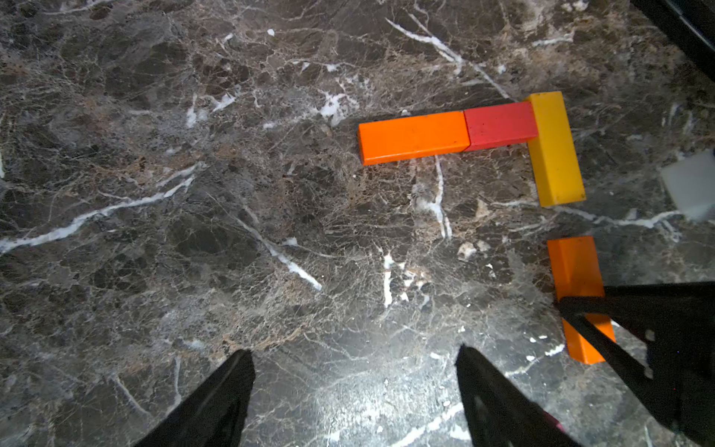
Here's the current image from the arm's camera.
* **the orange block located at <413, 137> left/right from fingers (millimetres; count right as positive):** +50
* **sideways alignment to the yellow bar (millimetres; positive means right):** +168
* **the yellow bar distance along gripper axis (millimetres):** 148
